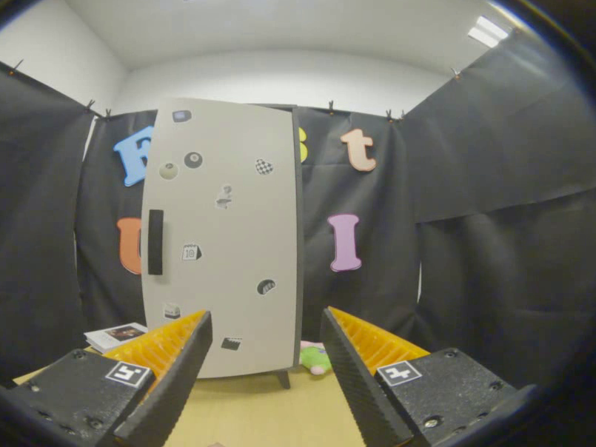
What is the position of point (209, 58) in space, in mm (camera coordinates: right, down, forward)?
(-682, -1631, 1438)

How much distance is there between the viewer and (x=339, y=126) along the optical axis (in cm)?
125.2

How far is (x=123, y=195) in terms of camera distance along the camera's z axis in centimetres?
95.9

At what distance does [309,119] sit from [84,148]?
129.7cm

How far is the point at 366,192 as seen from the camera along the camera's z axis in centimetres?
120.3

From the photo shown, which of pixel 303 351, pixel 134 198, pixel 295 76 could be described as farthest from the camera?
pixel 295 76

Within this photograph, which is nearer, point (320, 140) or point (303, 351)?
point (303, 351)

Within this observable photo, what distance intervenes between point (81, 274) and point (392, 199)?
1742 millimetres

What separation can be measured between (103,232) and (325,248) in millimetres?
1119

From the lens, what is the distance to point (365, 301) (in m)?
1.150

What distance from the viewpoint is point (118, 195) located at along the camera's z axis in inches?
37.45

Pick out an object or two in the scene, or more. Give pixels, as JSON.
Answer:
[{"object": "bench", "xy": [262, 412]}]

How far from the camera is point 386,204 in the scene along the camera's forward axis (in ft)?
4.045

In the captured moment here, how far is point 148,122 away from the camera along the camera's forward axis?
1039 millimetres

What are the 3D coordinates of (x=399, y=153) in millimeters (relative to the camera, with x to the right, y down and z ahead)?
(624, -469, 1284)

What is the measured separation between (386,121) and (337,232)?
0.883 meters

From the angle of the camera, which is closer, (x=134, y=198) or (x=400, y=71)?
(x=134, y=198)

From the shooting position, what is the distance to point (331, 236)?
3.779 ft
